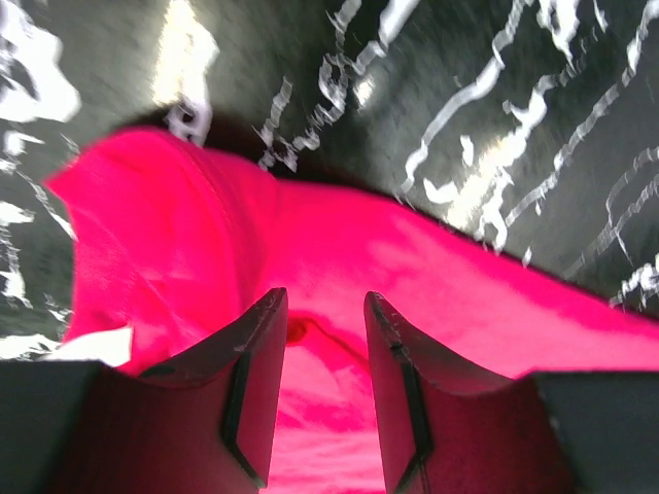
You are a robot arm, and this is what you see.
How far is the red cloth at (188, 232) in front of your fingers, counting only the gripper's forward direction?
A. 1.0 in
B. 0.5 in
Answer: A.
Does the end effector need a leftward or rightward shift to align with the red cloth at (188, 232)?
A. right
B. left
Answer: B.
